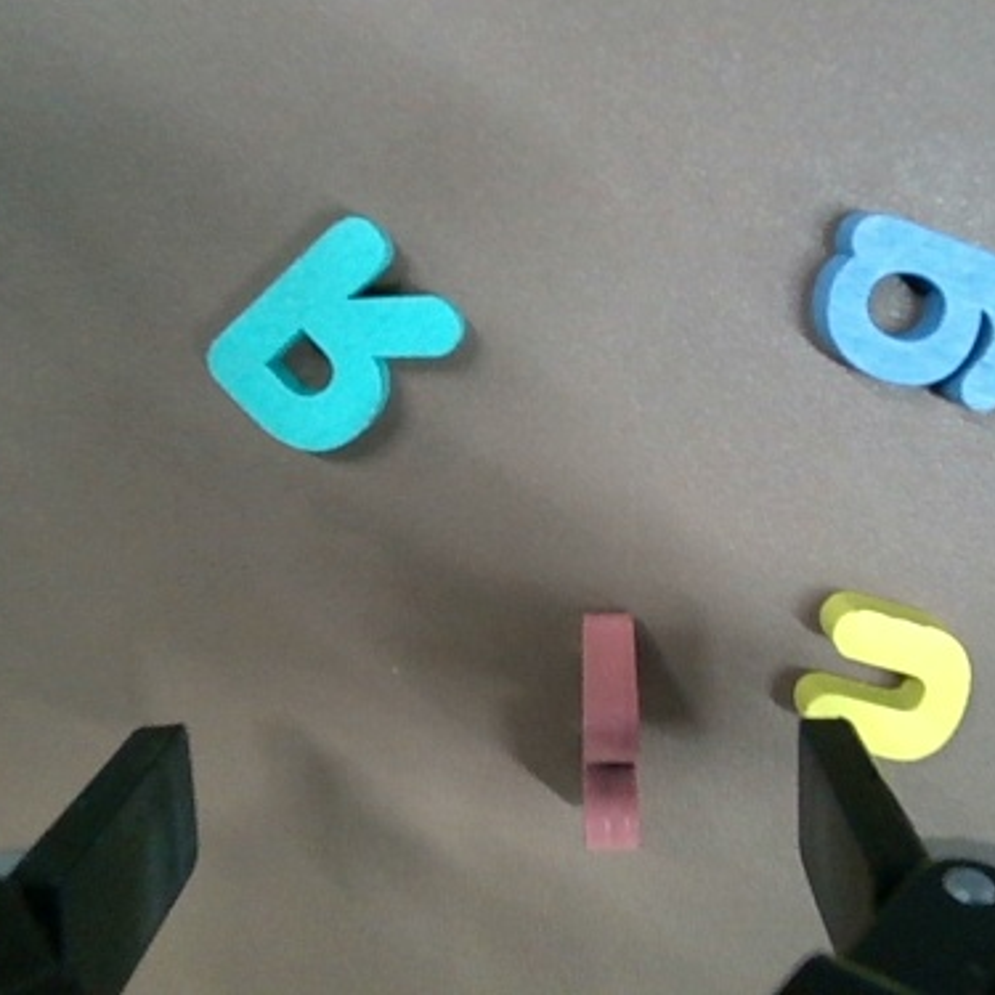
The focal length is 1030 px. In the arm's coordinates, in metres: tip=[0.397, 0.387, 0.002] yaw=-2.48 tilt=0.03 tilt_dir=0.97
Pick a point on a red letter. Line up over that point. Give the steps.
Red letter: pixel (614, 730)
Where the gripper would land: (501, 717)
Gap right in the picture: about 0.018 m
Gap up in the picture: about 0.009 m
Picture right, in the arm's axes = (cos(yaw), sin(yaw)) = (cos(-2.48), sin(-2.48)) = (-0.789, -0.614)
Picture up, in the arm's axes = (-sin(yaw), cos(yaw)) = (0.614, -0.789)
Move = gap right * picture right + gap up * picture up = 0.018 * (-0.789, -0.614) + 0.009 * (0.614, -0.789) = (-0.009, -0.018) m
Target = tip + move = (0.397, 0.387) + (-0.009, -0.018) = (0.388, 0.369) m
Distance to move = sqrt((-0.009)^2 + (-0.018)^2) = 0.02012 m
Lined up already (within 0.02 m)? 0.02012 >= 0.02, so no
